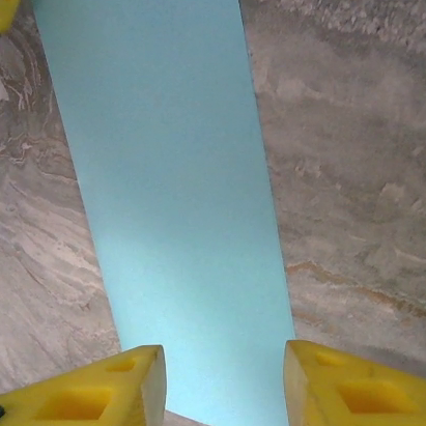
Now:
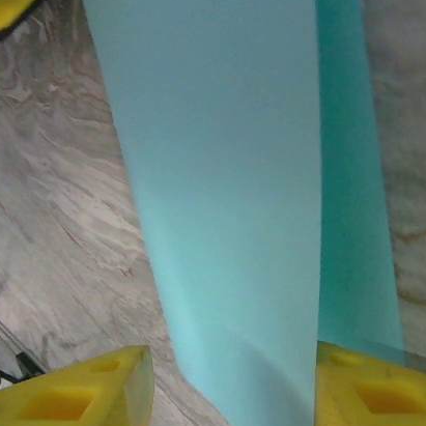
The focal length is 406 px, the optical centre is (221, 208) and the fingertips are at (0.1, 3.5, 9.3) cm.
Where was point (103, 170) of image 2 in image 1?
[67, 217]
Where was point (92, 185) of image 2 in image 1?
[57, 229]
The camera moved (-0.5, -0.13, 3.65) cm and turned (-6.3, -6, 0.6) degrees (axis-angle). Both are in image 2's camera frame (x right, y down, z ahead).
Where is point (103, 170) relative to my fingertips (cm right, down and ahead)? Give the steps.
Same point in image 1: (67, 217)
Lens distortion: small, but the point shifts too little to triangulate reliably
Estimated depth ≈ 17.4 cm
Right of the camera = (x − centre x) × depth ÷ focal length = (103 − 221) × 17.4 ÷ 406 = -5.1 cm
Down from the camera = (y − centre y) × depth ÷ focal length = (170 − 208) × 17.4 ÷ 406 = -1.6 cm
Offset = (right, down, depth) − fingertips = (-5.1, -1.6, 17.4) − (0.1, 3.5, 9.3) = (-5.2, -5.1, 8.1) cm
Between the fingers? no
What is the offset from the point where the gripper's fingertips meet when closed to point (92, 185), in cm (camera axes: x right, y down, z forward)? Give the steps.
Same point in image 1: (57, 229)
Lens distortion: small, but the point shifts too little to triangulate reliably
Estimated depth ≈ 18.7 cm
Right of the camera = (x − centre x) × depth ÷ focal length = (92 − 221) × 18.7 ÷ 406 = -5.9 cm
Down from the camera = (y − centre y) × depth ÷ focal length = (185 − 208) × 18.7 ÷ 406 = -1.1 cm
Offset = (right, down, depth) − fingertips = (-5.9, -1.1, 18.7) − (0.1, 3.5, 9.3) = (-6.0, -4.6, 9.4) cm
Between the fingers? no
